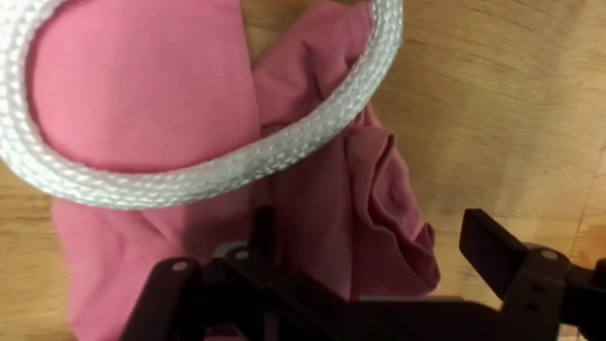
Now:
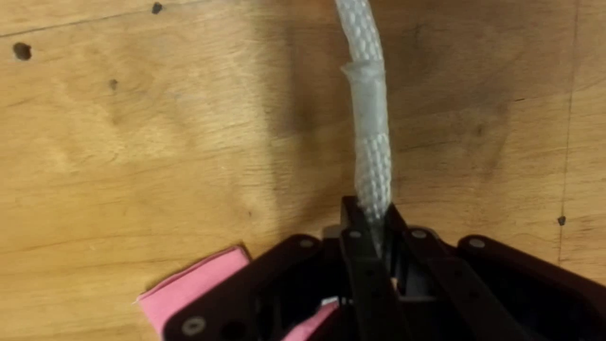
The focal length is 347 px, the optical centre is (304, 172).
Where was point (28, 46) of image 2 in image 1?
out of view
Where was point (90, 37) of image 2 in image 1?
out of view
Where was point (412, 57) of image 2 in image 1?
out of view
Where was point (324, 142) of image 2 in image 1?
out of view
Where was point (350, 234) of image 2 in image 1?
on the gripper
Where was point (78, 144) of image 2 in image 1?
out of view
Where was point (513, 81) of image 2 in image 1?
out of view
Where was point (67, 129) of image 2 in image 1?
out of view
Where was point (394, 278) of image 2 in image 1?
on the gripper
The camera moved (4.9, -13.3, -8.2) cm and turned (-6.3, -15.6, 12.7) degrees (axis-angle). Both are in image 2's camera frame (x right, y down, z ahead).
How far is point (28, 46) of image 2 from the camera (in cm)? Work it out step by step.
Same point in image 1: out of view, so can't triangulate
Depth by eye ≈ 18.6 cm
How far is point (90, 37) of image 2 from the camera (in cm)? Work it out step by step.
Same point in image 1: out of view, so can't triangulate
Depth by eye ≈ 18.5 cm
